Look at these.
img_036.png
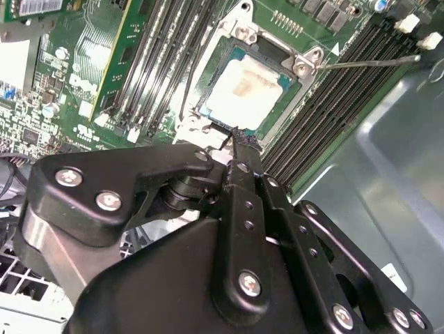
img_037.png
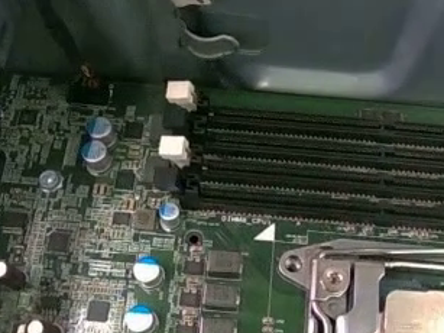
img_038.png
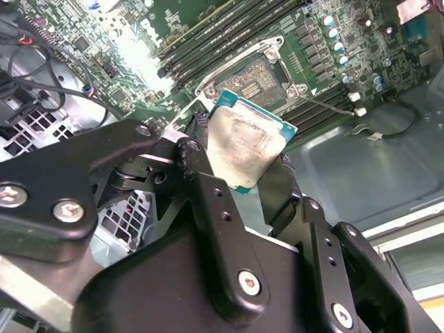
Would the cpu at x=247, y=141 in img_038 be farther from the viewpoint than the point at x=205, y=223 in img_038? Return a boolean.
True
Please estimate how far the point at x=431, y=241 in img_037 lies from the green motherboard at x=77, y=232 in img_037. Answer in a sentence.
The point at x=431, y=241 in img_037 and the green motherboard at x=77, y=232 in img_037 are 11.4 cm apart.
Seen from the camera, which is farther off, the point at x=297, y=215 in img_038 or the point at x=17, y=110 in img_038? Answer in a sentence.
Between the point at x=297, y=215 in img_038 and the point at x=17, y=110 in img_038, the one lying at greater depth is the point at x=17, y=110 in img_038.
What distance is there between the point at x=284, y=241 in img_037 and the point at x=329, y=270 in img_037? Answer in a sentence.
The real-world distance between the point at x=284, y=241 in img_037 and the point at x=329, y=270 in img_037 is approximately 1.8 cm.
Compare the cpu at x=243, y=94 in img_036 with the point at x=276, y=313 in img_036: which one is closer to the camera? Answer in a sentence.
Comparing the cpu at x=243, y=94 in img_036 and the point at x=276, y=313 in img_036, the smaller distance from the camera belongs to the point at x=276, y=313 in img_036.
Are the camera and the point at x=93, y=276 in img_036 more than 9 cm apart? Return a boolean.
False
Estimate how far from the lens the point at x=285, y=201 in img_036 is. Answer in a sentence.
Looking through the camera, the point at x=285, y=201 in img_036 is about 11.9 cm away.
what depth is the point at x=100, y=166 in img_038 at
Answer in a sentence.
From where the picture was taken, the point at x=100, y=166 in img_038 is about 7.9 cm away.
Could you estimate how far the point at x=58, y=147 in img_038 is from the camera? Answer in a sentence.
The point at x=58, y=147 in img_038 sits 7.5 cm from the camera.
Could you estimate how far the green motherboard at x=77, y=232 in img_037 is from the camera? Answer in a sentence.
From the lens, the green motherboard at x=77, y=232 in img_037 is about 18.5 cm away.
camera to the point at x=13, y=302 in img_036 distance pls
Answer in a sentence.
The point at x=13, y=302 in img_036 is at a depth of 21.4 cm.
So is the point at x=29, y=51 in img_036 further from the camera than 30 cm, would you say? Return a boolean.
False
